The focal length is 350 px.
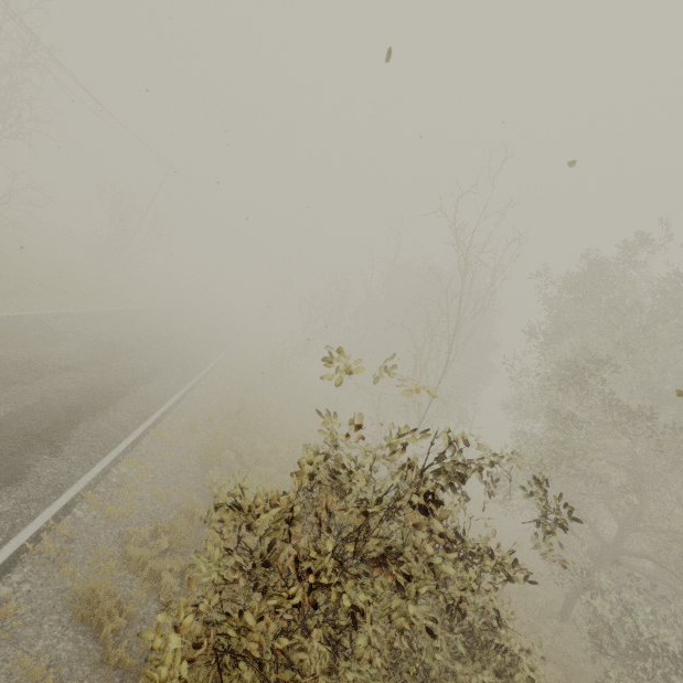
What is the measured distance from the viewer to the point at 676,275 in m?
12.5

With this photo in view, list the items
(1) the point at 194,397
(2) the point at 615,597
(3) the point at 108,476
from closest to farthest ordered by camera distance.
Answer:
1. (3) the point at 108,476
2. (2) the point at 615,597
3. (1) the point at 194,397

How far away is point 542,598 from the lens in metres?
14.6

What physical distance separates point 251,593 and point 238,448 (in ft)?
27.4

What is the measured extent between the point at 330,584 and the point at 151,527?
615 cm

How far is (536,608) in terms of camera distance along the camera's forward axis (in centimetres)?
1316

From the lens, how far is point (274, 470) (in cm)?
1290

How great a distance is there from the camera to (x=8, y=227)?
2912cm

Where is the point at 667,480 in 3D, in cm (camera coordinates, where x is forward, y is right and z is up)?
(1189, 1093, -468)

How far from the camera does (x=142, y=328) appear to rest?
71.6 ft

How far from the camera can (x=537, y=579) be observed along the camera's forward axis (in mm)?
15819

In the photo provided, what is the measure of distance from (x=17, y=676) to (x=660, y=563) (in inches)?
662

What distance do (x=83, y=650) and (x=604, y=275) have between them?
18.0m

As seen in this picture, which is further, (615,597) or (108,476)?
(615,597)

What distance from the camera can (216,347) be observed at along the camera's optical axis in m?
28.0

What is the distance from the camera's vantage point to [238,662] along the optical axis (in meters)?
3.48

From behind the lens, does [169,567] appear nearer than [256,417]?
Yes

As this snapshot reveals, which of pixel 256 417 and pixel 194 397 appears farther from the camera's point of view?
pixel 256 417

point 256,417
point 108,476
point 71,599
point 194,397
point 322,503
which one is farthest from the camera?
point 256,417

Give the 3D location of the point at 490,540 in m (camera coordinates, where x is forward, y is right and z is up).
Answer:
(4.85, 2.04, -2.73)

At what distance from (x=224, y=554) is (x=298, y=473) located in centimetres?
132
